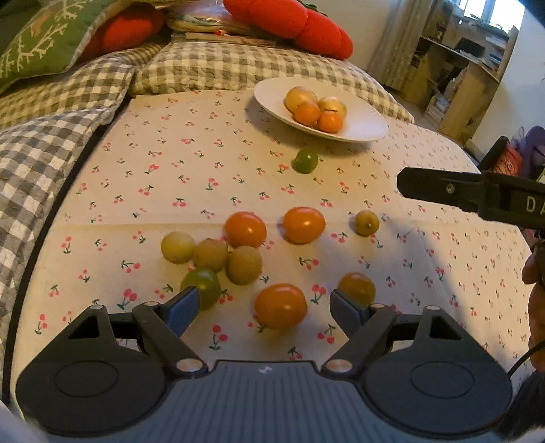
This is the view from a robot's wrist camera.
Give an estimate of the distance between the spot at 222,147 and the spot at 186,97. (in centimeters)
16.4cm

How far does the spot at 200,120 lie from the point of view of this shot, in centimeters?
33.9cm

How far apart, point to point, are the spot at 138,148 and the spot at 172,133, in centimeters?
5.2cm

